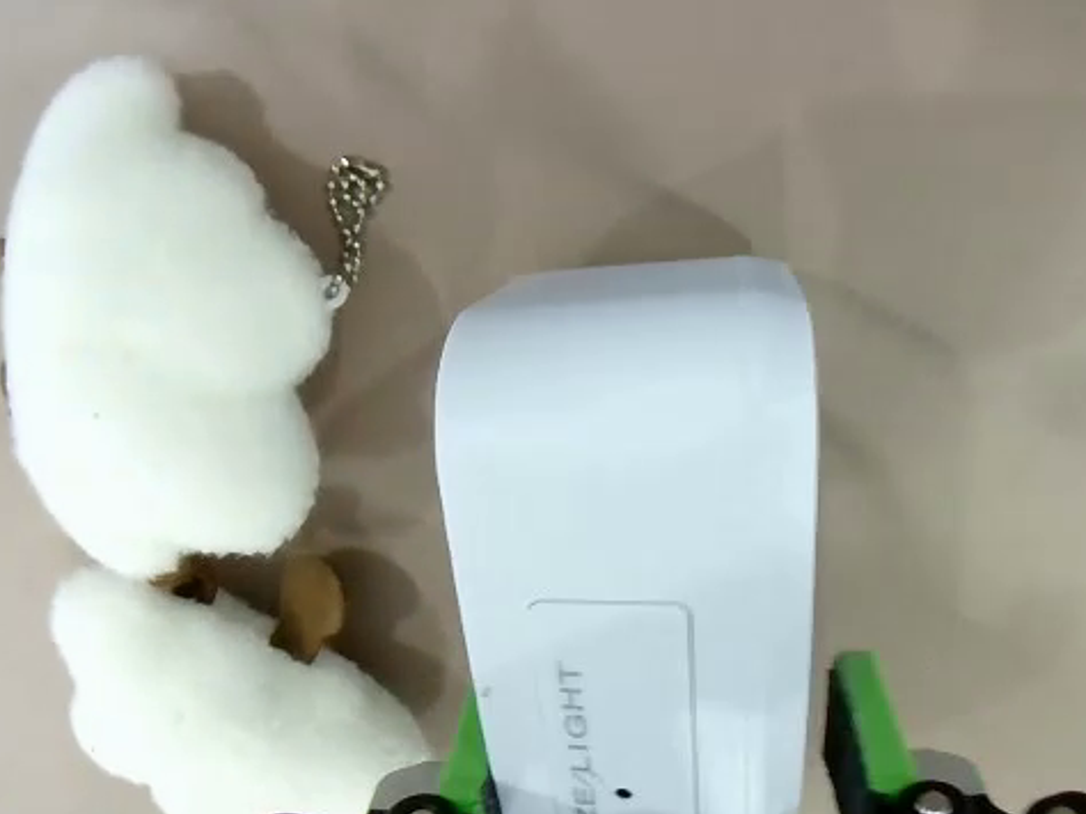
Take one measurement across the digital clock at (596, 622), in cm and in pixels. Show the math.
True size ≈ 4.5 cm
Edges: (463, 622), (812, 622)
Size in pixels = 812 − 463 = 349 px
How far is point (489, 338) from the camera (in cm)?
10.0
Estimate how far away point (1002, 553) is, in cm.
17.9
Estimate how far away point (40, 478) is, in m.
0.141
